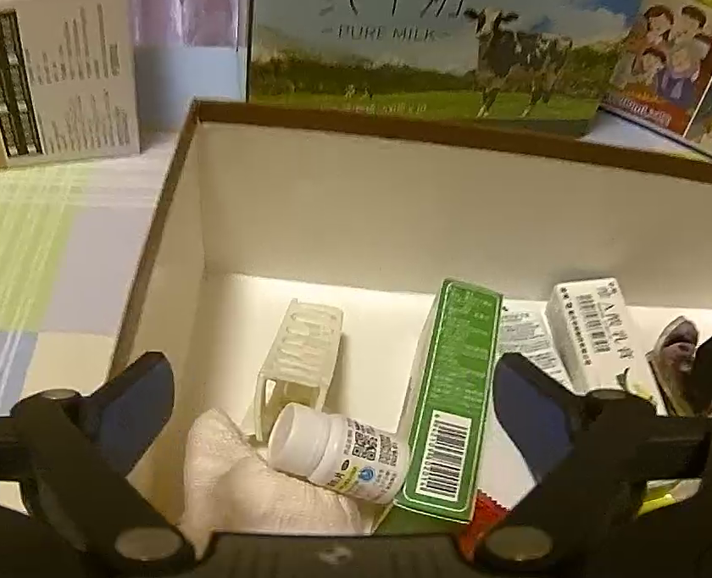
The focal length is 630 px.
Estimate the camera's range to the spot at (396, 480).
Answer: Approx. 224 mm.
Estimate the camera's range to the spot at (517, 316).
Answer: Approx. 353 mm.
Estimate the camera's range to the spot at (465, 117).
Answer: Approx. 438 mm.
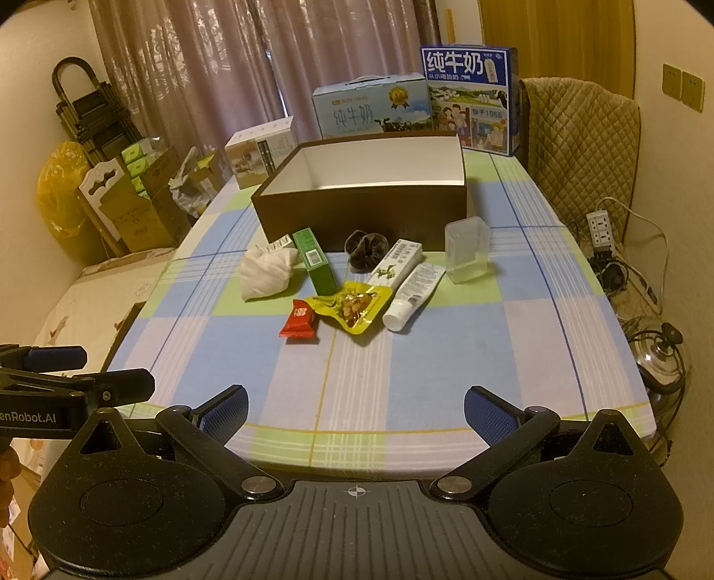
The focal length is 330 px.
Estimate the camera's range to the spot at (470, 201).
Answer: Approx. 599 mm.
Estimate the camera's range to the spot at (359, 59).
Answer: Approx. 1321 mm.
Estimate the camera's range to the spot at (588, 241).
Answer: Approx. 887 mm.
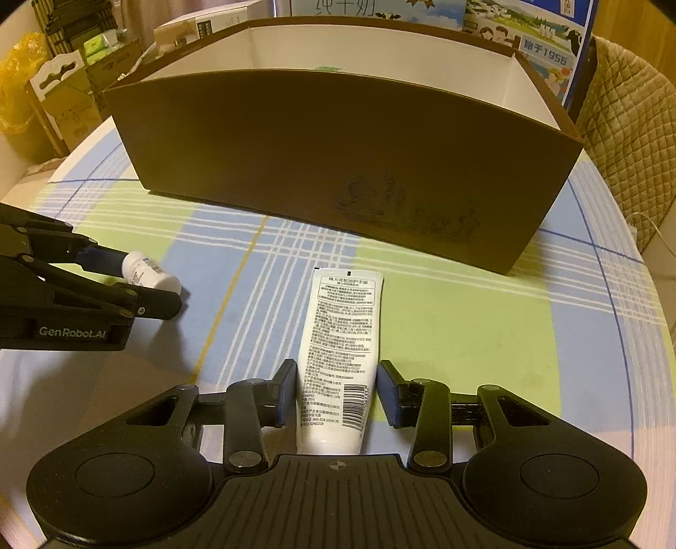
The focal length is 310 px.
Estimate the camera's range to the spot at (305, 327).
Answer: Approx. 164 mm.
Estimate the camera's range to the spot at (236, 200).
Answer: Approx. 240 mm.
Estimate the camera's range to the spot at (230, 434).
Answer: Approx. 67 mm.
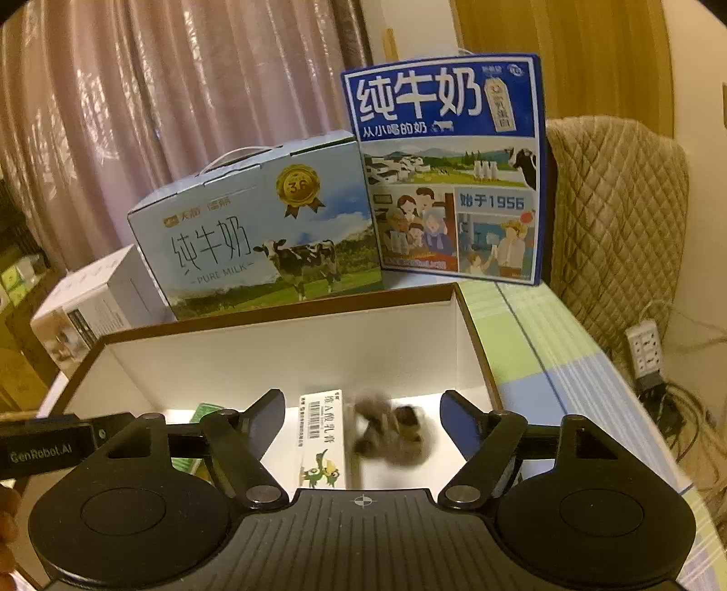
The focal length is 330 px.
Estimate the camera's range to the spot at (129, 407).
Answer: Approx. 297 mm.
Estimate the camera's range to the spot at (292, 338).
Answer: Approx. 261 mm.
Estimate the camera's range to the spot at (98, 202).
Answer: Approx. 1108 mm.
